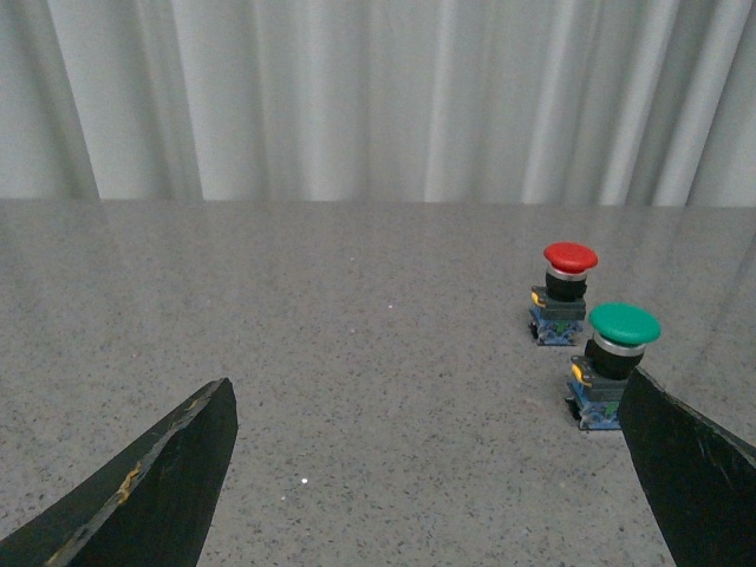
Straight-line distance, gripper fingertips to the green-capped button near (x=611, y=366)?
Distance is 0.214 metres.
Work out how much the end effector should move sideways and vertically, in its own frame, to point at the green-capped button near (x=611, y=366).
It's 0.127 metres to the right and 0.105 metres down.
